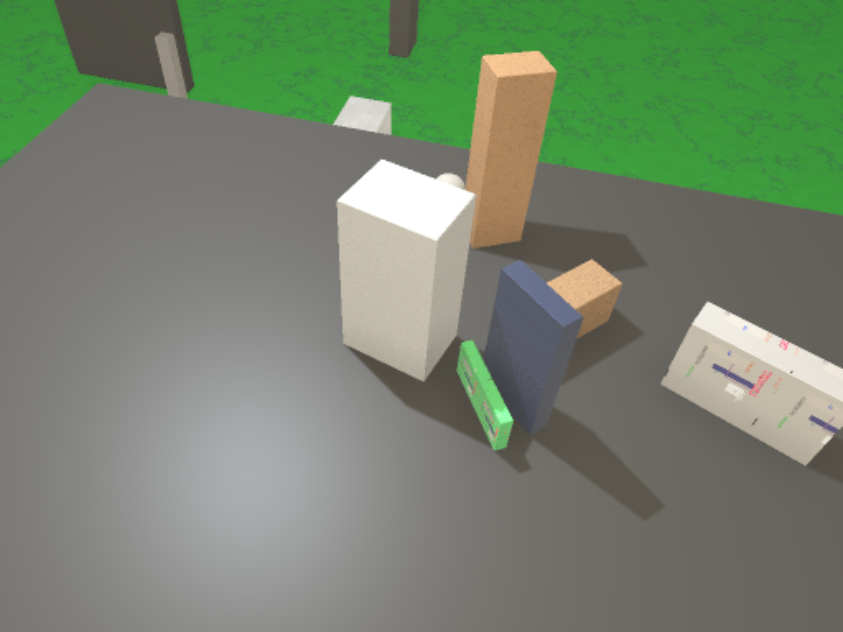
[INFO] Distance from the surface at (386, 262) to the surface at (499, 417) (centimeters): 16.3
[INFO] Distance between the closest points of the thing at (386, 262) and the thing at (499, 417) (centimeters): 2.1
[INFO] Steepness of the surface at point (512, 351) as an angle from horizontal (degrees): 90
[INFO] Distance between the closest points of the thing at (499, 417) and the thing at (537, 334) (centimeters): 0.6
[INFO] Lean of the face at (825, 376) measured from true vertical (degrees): 90
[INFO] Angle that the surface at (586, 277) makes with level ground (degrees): 0
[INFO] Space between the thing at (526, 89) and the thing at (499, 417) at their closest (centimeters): 17.8
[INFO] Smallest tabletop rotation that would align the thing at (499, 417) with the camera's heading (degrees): 22
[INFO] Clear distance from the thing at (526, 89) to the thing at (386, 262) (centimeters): 13.0
